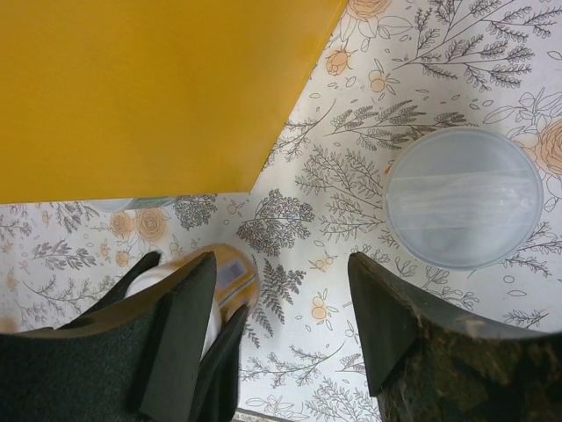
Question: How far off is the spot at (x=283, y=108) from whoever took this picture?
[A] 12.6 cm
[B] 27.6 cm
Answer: [B]

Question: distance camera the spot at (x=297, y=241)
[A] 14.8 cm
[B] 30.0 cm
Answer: [B]

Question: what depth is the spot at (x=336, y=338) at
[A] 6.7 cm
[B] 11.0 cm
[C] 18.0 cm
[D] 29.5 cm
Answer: [D]

